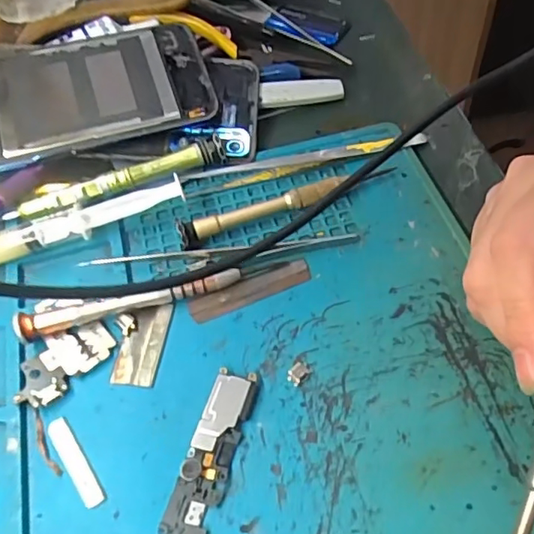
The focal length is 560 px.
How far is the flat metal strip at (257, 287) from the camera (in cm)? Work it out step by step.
Opposite edges: (189, 313), (308, 266)
Actual span ≈ 5.9 cm
Span in the image = sqrt((308 - 189)^2 + (313 - 266)^2) = 128 px
Depth = focal length * actual span / span in the image = 560 * 5.9 / 128 = 25.8 cm
